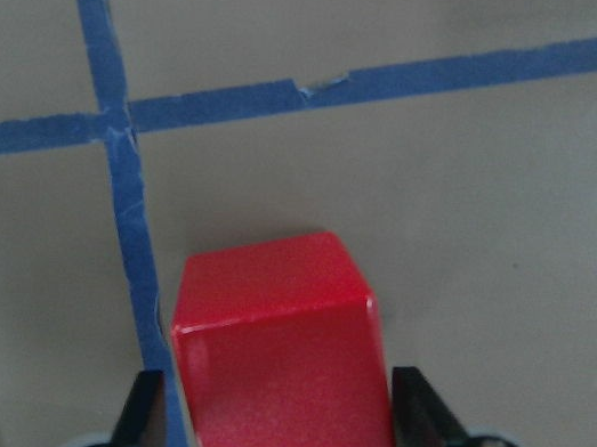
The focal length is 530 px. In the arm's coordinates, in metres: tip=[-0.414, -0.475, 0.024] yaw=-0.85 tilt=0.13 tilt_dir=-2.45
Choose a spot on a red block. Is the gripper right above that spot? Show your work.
Red block: at (275, 332)
Spot straight below the gripper: (275, 393)
Error right in the image ≈ -0.003 m
Error up in the image ≈ 0.035 m
Image right, in the arm's axes = (cos(yaw), sin(yaw)) = (cos(-0.85), sin(-0.85)) = (0.660, -0.751)
Image up, in the arm's axes = (-sin(yaw), cos(yaw)) = (0.751, 0.660)
Move = error right · image right + error up · image up = -0.003 · (0.660, -0.751) + 0.035 · (0.751, 0.660) = (0.024, 0.025) m
Target = tip + move = (-0.414, -0.475) + (0.024, 0.025) = (-0.390, -0.450) m
Distance to move = √(0.024² + 0.025²) = 0.035 m
Lined up (within 0.02 m)? 0.035 ≥ 0.02, so no
